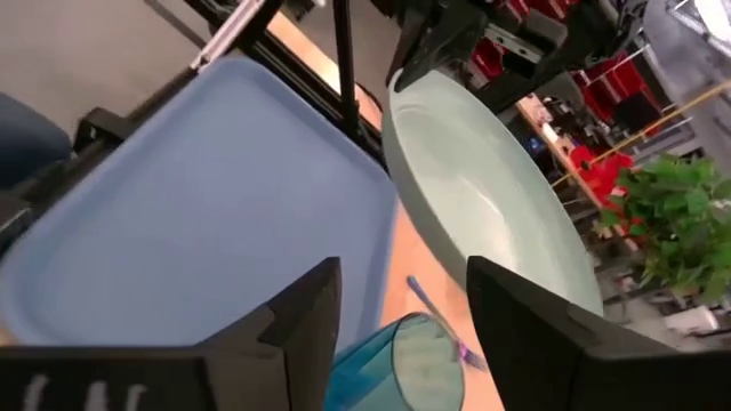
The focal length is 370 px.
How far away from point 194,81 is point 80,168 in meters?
0.176

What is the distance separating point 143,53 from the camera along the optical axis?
57.20 inches

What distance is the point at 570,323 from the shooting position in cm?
6.5

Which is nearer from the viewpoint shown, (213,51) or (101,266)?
(101,266)

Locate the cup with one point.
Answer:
(394,365)

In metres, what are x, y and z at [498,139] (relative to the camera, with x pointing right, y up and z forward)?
(0.121, 0.062, 0.338)

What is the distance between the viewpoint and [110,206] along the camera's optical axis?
0.333m

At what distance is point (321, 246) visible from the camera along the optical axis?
48.9cm

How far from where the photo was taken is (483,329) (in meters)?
0.093

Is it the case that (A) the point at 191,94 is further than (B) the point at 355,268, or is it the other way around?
(B) the point at 355,268

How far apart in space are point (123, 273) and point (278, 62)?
406 millimetres

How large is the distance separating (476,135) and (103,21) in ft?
5.448

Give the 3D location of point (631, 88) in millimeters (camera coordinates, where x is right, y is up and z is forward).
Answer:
(2771, 1243, 3832)

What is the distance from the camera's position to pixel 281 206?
1.555 ft

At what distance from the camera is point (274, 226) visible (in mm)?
452

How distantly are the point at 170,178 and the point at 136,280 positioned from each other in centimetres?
11.5

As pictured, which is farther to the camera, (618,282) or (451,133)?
(618,282)

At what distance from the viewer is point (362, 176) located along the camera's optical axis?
0.629m
